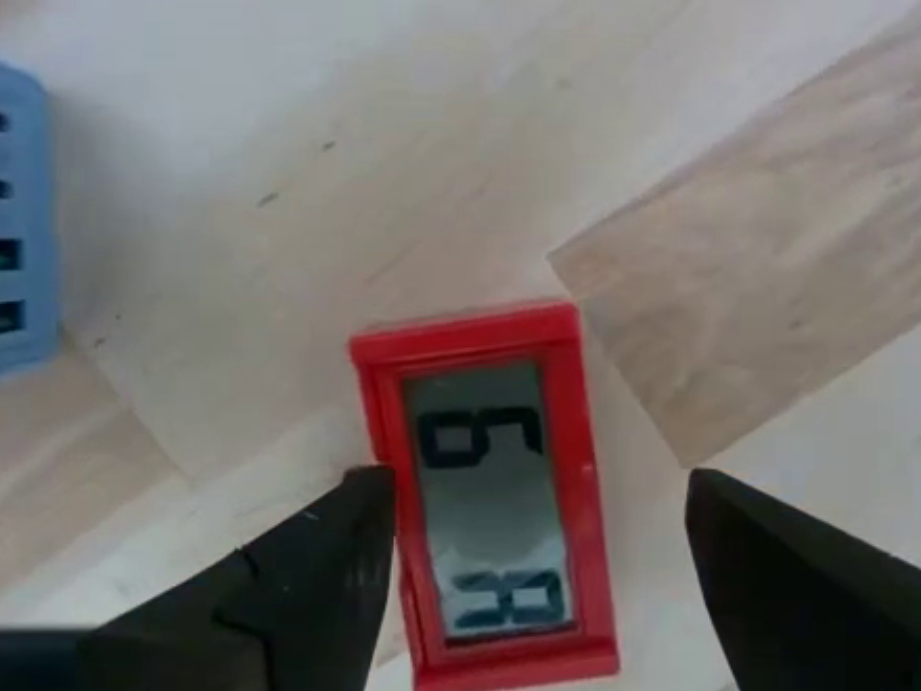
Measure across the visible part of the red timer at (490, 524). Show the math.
Actual size ≈ 6.3 cm
Opposite edges: (462, 319), (514, 688)
Apparent size = √((514 - 462)² + (688 - 319)²) = 373 px
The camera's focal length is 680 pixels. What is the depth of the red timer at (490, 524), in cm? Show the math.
Distance = focal length × actual size / apparent size = 680 × 6.3 / 373 = 11.5 cm
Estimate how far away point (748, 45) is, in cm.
10.7
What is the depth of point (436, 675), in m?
0.115
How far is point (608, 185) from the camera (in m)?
0.110
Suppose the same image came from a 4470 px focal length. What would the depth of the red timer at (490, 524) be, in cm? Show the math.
Distance = focal length × actual size / apparent size = 4470 × 6.3 / 373 = 75.5 cm
